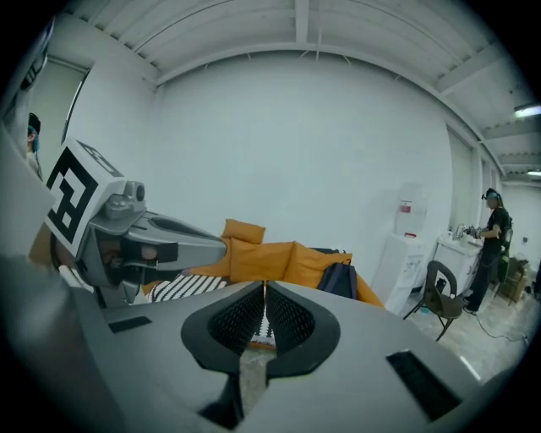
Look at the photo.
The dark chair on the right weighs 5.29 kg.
How far is the point at (255, 124) from the point seen at (337, 281)? A rough figure will do. 143 centimeters
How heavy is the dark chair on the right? 5.29 kg
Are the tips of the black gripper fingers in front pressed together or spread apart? The finger tips are close together, nearly touching.
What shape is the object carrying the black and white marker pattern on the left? A cube
Is the point at (301, 185) set back farther from the camera than the point seen at (337, 281)? Yes or no? yes
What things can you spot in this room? Gripper fingers, a marker cube, orange cushions, a chair, a water dispenser, people
Is the point at (319, 232) more distant from the camera than 140 centimeters? Yes or no? no
From the camera, how far is the point at (291, 141)? A rough figure will do. 101 centimeters
